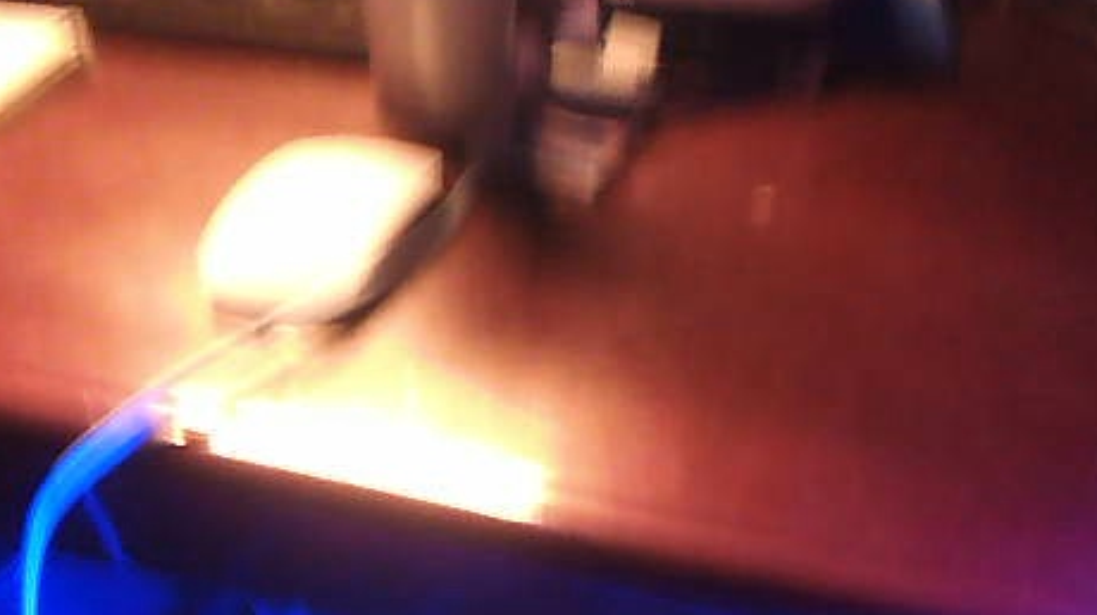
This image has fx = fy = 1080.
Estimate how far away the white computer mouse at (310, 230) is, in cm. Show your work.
Actual size ≈ 6.9 cm
Edges: (206, 230), (413, 230)
Size in the image = 413 - 206 = 207 px
Distance = focal length · actual size / size in the image = 1080 · 6.9 / 207 = 36.0 cm
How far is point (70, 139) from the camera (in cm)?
45.9
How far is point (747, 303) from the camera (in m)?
0.352
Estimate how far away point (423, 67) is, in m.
0.454
